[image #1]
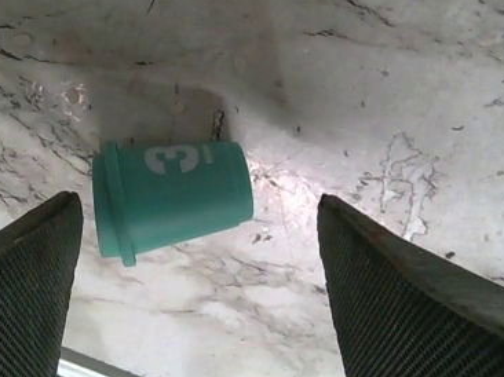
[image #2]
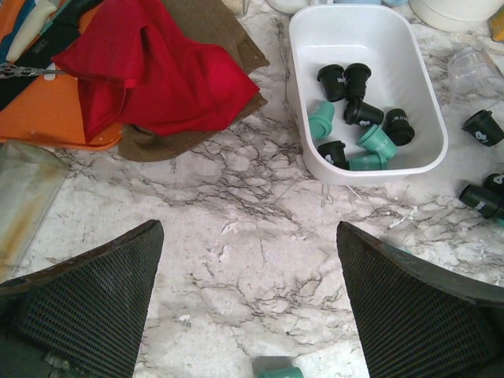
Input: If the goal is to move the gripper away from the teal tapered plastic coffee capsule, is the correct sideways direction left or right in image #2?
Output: Left
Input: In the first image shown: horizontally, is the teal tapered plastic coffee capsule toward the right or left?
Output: Left
